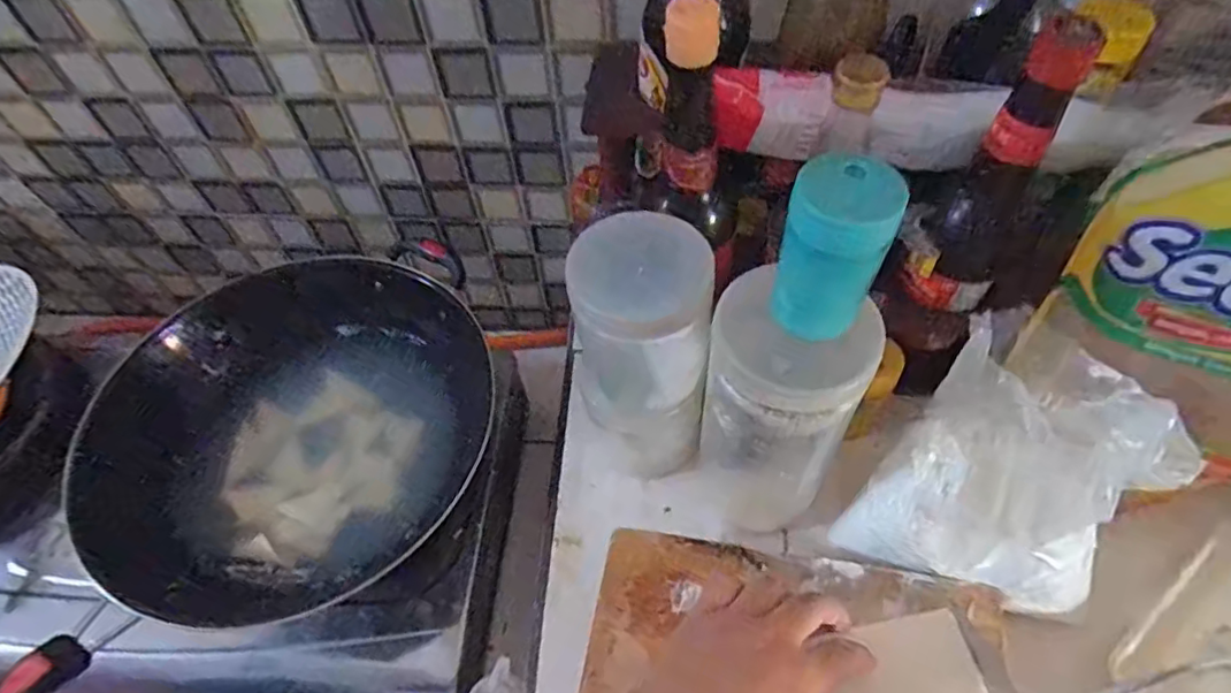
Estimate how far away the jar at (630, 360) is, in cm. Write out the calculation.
Edge pixels: (642, 210), (642, 478)
Actual size ≈ 18.8 cm
Size in the image = 478 - 210 = 268 px
Focal length ≈ 670 px
Depth = focal length · actual size / size in the image = 670 · 18.8 / 268 = 47.0 cm
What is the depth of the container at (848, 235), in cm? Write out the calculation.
Edge pixels: (863, 155), (801, 339)
Actual size ≈ 9.4 cm
Size in the image = √((863 - 801)² + (339 - 155)²) = 194 px
Depth = focal length · actual size / size in the image = 670 · 9.4 / 194 = 32.5 cm
